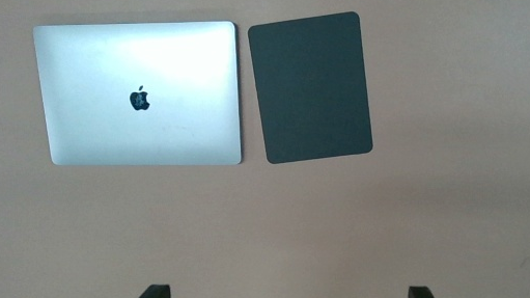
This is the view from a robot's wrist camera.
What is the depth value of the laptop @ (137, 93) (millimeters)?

605mm, roughly.

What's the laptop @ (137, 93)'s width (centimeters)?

21.1cm, roughly.

